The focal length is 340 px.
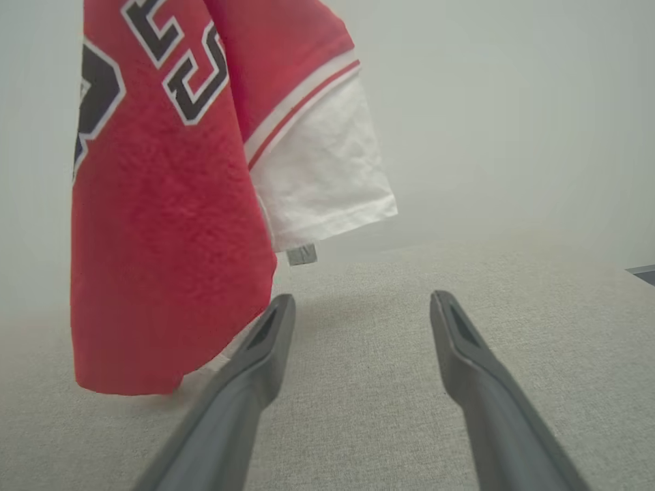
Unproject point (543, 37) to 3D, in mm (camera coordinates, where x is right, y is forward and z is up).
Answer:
(408, 622, 397)

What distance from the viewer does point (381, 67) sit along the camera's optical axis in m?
0.664

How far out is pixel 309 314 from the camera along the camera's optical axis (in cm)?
35.8

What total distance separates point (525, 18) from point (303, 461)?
79.2cm

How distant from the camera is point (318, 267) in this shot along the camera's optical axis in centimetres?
48.1

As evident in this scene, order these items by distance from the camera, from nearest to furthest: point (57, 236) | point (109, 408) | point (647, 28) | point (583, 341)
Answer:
point (583, 341) → point (109, 408) → point (647, 28) → point (57, 236)

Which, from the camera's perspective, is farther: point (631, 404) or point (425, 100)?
point (425, 100)

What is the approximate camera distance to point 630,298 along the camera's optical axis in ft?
0.961

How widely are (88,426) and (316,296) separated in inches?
9.26

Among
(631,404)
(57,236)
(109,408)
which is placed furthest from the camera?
(57,236)

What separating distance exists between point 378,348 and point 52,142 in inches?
31.62

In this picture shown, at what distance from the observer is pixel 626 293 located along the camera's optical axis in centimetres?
30.0

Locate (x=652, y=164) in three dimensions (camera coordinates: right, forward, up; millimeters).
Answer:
(723, 685, 185)

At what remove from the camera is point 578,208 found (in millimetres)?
734

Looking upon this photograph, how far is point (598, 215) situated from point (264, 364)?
933 mm

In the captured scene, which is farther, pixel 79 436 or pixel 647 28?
pixel 647 28

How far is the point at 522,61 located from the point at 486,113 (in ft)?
0.362

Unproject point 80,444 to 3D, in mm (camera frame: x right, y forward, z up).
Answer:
(-189, 255, -152)

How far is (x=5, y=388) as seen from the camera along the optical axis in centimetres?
34.6

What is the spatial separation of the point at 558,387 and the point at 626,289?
6.76 inches

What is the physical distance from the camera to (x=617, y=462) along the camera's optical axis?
0.166 m

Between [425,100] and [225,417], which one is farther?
[425,100]

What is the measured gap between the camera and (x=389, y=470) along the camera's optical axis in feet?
0.627
